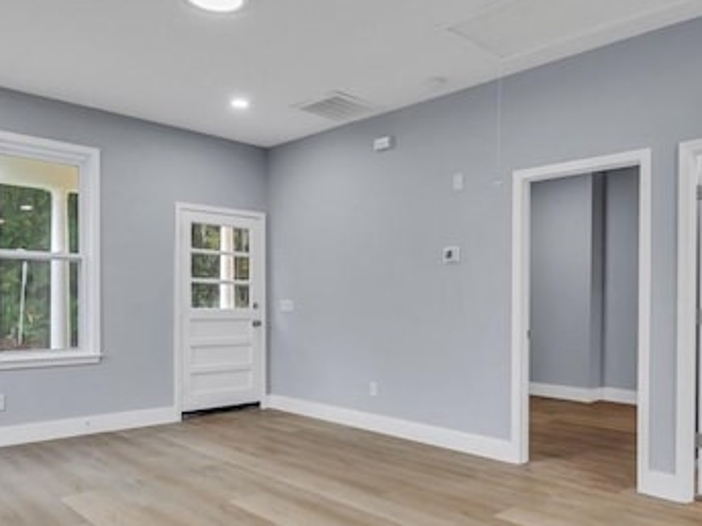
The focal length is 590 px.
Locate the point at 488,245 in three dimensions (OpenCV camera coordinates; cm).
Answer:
(106, -12, 455)

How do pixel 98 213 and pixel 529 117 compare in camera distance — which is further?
pixel 98 213

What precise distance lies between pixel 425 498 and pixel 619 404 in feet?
14.7

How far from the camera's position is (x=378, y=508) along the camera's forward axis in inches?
129

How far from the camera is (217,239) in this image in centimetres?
626

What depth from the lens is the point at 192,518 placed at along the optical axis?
311 cm

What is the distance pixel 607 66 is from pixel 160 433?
4.52 m

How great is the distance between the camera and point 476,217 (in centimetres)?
465

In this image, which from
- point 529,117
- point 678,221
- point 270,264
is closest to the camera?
point 678,221

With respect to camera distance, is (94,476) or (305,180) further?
(305,180)

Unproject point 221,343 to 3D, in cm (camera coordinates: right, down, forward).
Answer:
(-135, 85, 613)

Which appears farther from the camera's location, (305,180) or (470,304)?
(305,180)

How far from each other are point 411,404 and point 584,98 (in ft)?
8.92

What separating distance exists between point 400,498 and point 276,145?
424cm

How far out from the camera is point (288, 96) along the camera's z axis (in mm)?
4998

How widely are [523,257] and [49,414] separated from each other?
160 inches

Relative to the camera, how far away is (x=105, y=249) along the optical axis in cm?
533

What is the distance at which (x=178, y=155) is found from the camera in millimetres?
5901

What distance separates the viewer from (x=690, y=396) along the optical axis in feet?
11.3

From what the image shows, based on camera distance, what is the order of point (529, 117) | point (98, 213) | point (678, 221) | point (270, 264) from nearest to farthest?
point (678, 221)
point (529, 117)
point (98, 213)
point (270, 264)

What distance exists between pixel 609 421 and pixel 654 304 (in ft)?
8.99

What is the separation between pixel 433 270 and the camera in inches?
195

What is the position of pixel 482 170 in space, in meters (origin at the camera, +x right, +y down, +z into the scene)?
(1.02, -0.70, 4.64)
